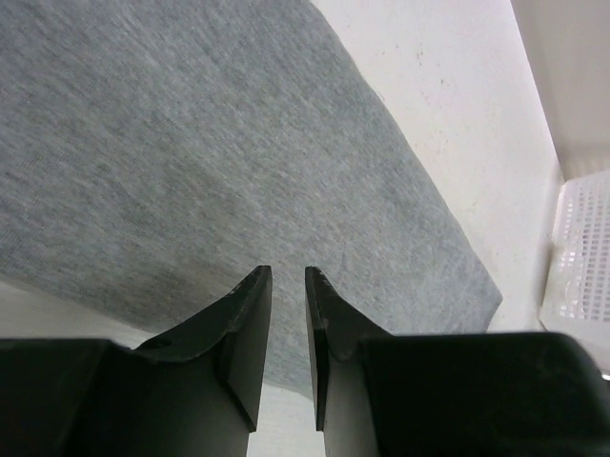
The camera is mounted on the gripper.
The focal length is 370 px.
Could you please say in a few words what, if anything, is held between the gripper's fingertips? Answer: Nothing between the fingertips
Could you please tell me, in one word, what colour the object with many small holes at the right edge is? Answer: White
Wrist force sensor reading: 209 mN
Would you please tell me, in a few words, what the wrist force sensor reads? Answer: 209 mN
How far would I have to move to get from pixel 464,255 to pixel 60,169 in a straight line in centimeters? Tell me briefly. Answer: The distance separating pixel 464,255 and pixel 60,169 is roughly 34.4 centimetres.
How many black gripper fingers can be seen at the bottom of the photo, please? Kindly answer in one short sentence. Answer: There are two black gripper fingers.
Kindly provide the distance between pixel 589,60 and the grey cloth seen at 191,142. I need it in centimeters. Use a full sentence. Answer: The distance from pixel 589,60 to the grey cloth seen at 191,142 is 59.1 centimetres.
In this picture, how far from the camera is the grey cloth seen at 191,142 in centimeters? Use a full sentence. Answer: Measured from the camera, the grey cloth seen at 191,142 is 16.3 centimetres away.
